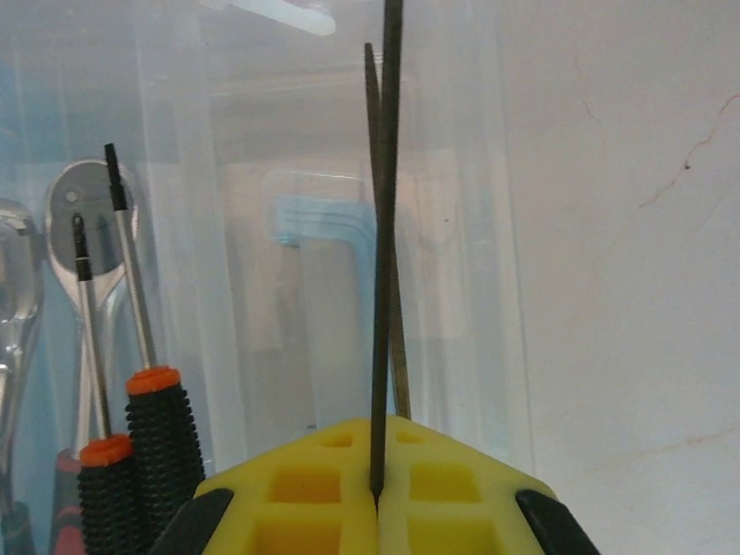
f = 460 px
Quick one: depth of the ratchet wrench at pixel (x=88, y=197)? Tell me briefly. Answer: From the viewpoint of this photo, the ratchet wrench at pixel (x=88, y=197) is 12.4 cm away.
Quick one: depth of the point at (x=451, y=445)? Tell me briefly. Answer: From the viewpoint of this photo, the point at (x=451, y=445) is 7.8 cm away.
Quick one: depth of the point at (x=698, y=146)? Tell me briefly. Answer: From the viewpoint of this photo, the point at (x=698, y=146) is 21.6 cm away.
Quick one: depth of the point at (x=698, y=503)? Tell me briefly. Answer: From the viewpoint of this photo, the point at (x=698, y=503) is 22.3 cm away.
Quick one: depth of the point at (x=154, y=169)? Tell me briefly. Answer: From the viewpoint of this photo, the point at (x=154, y=169) is 20.7 cm away.
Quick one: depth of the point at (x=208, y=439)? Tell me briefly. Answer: From the viewpoint of this photo, the point at (x=208, y=439) is 21.3 cm away.
